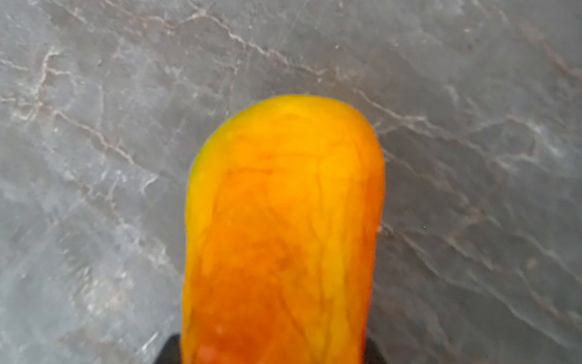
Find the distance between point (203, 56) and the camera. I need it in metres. 0.119 metres
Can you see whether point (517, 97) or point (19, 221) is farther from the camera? point (19, 221)
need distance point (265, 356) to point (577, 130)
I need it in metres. 0.081 metres
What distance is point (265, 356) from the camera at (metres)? 0.074 metres
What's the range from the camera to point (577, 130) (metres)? 0.102 metres
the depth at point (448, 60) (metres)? 0.106 metres
